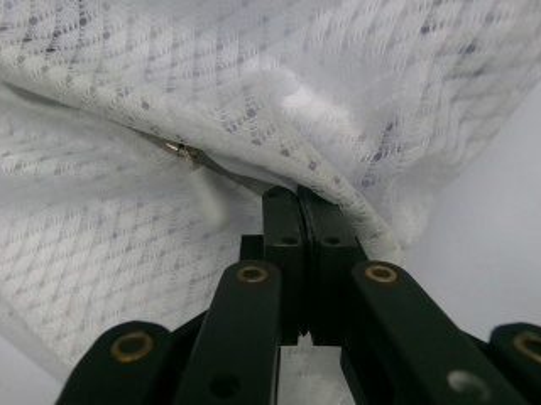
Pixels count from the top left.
Work out how far the spot at x=49, y=105 is from the camera's viewpoint. Answer in cm.
12.9 centimeters
From where the camera is, is the spot at x=202, y=172 the more distant one compared to the spot at x=464, y=306? True or false?
False
How far away from the viewer does the spot at x=362, y=218 sit, in cm?
10.6 centimeters
What's the distance between the spot at x=464, y=306 and the spot at x=362, y=218, in cm?
8.8 centimeters
Report the depth value at the spot at x=114, y=186. Answer in cm.
13.3 centimeters
